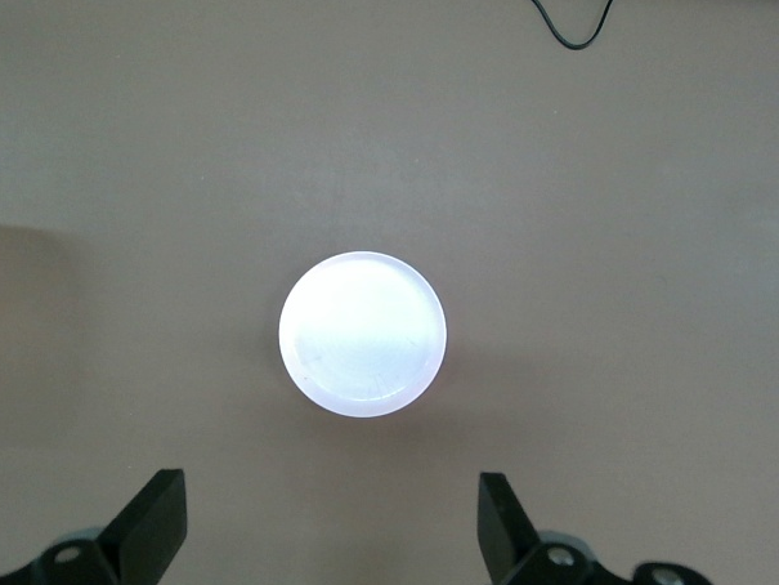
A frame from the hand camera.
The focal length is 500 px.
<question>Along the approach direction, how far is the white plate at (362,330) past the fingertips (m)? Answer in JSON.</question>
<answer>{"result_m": 0.405}</answer>
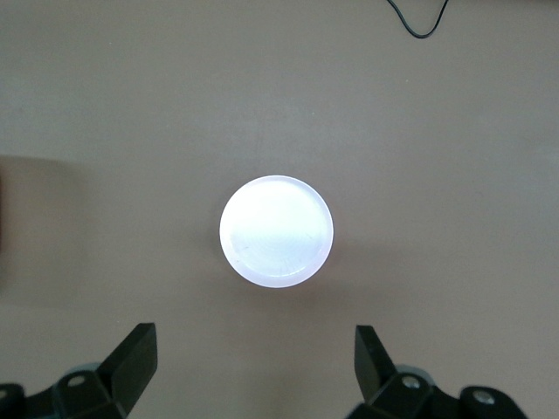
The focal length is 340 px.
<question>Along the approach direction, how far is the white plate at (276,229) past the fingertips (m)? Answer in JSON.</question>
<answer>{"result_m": 0.405}</answer>
